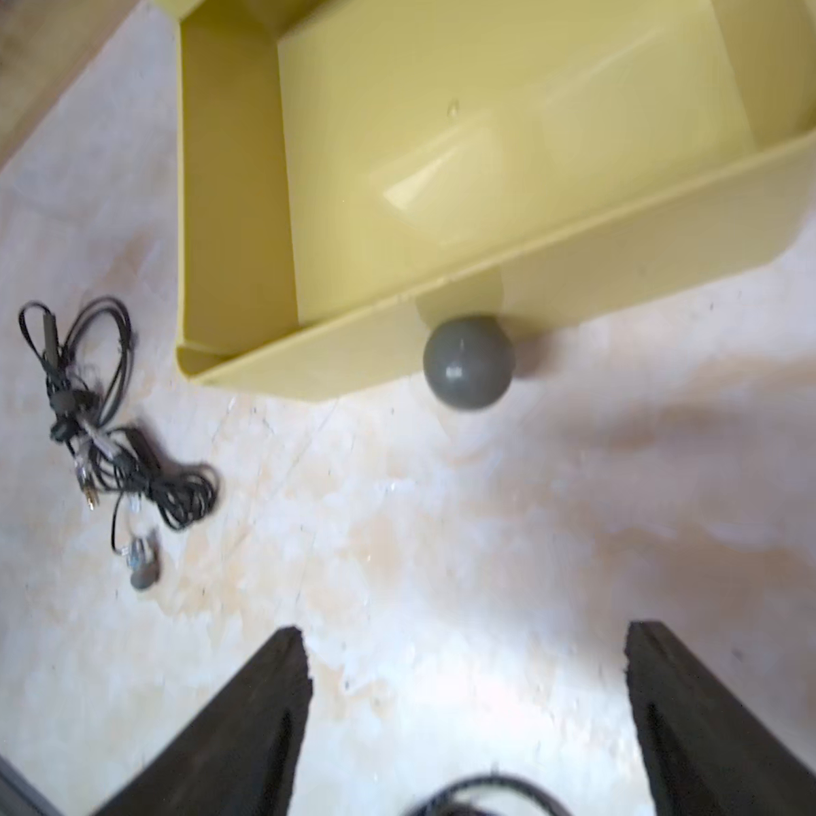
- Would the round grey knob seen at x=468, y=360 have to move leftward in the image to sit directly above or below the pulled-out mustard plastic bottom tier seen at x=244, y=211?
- yes
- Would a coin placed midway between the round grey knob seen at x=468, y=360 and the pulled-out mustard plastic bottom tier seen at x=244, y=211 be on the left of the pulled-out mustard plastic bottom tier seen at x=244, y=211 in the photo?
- no
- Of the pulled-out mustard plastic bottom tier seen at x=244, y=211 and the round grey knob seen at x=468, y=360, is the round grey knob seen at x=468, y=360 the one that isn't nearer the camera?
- no
